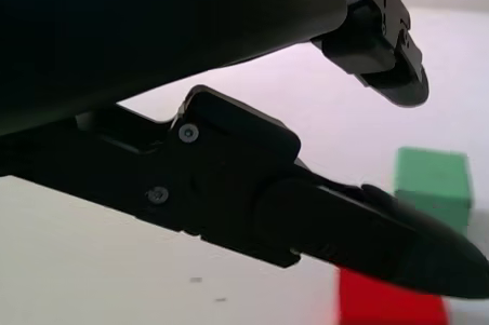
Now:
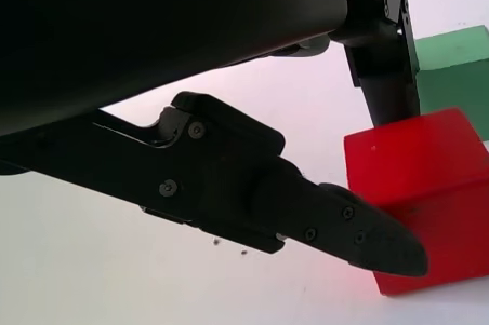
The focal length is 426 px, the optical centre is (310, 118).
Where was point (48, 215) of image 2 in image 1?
[32, 207]
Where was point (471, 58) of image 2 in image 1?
[447, 193]
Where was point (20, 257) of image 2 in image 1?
[1, 247]
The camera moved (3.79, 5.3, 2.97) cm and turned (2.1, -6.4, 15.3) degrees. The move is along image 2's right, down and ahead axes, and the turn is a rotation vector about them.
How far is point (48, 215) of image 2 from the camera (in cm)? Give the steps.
In image 1: (32, 207)
Lens distortion: small
Without the rotation = (32, 207) rotated by (-2.1, 6.4, -15.3) degrees = (125, 278)
Parallax in x = 125 - 48 = 77 px
Pixels from centre = 125 - 310 = -185 px
Depth = (focal length · move right - pixels from centre · move ahead) / parallax = (426 · 3.79 - (-185) · 2.97) / 77 = (1614.54 - (-549.45)) / 77 = 2163.99 / 77 = 28.1 cm
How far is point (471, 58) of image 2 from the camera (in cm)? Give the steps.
In image 1: (447, 193)
Lens distortion: small
Without the rotation = (447, 193) rotated by (-2.1, 6.4, -15.3) degrees = (520, 165)
Parallax in y = 165 - 58 = 107 px
Pixels from centre = 165 - 118 = 47 px
Depth = (focal length · move down - pixels from centre · move ahead) / parallax = (426 · 5.3 - 47 · 2.97) / 107 = (2257.8 - 139.59) / 107 = 2118.21 / 107 = 19.8 cm
